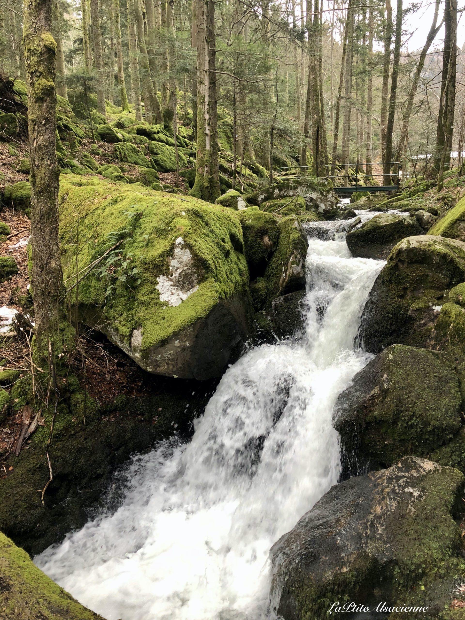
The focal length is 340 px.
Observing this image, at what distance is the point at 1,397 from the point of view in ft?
13.5

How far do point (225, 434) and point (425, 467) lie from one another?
2.62m

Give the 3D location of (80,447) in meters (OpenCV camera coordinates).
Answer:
(-1.88, 1.70, 4.22)

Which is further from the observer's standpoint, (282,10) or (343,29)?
(343,29)

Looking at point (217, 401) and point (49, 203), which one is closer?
point (49, 203)

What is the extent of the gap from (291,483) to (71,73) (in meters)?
16.1

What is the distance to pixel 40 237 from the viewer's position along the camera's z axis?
375 centimetres

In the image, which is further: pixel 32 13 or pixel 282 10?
pixel 282 10

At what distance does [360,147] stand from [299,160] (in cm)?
474

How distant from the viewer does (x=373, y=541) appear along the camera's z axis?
102 inches

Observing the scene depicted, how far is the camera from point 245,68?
1133cm

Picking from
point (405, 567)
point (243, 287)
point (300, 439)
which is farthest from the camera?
point (243, 287)

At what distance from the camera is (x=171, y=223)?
191 inches

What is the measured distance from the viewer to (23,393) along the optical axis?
4.14 metres

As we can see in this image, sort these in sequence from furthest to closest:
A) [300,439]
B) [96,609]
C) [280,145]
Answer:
[280,145] → [300,439] → [96,609]

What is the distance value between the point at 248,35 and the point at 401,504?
29583 millimetres

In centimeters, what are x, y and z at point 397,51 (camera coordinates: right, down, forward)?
(712, -1119, 1477)

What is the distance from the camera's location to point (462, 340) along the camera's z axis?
3.99 metres

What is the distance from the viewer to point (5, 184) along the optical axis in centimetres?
812

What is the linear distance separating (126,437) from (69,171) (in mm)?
7647

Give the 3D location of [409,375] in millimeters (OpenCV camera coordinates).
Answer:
(1851, 685, 3574)

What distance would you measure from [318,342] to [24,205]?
7392mm

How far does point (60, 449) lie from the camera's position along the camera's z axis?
409 centimetres
